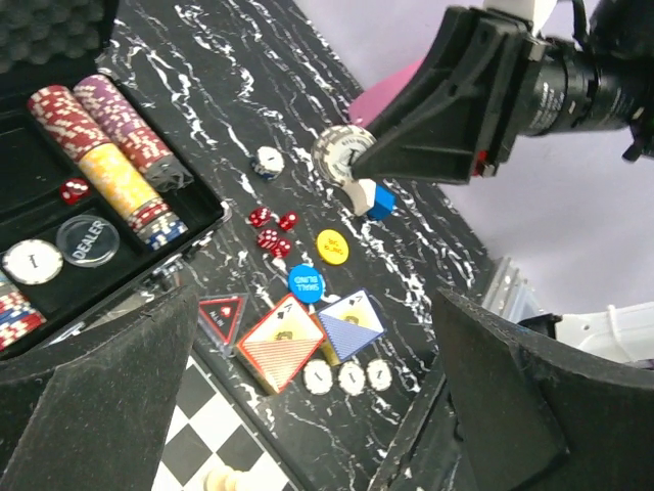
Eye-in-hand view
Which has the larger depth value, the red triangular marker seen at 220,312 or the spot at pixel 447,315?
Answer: The red triangular marker seen at 220,312 is farther.
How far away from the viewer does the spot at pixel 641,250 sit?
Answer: Roughly 68.1 cm.
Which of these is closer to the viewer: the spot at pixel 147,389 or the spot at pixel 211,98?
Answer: The spot at pixel 147,389 is closest.
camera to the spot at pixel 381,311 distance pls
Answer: That's 56.0 cm.
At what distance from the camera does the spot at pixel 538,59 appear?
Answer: It's 22.4 cm away.
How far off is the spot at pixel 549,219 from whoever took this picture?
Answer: 73.6 cm or so.
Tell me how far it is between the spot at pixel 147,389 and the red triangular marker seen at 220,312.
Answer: It's about 31.0 cm.
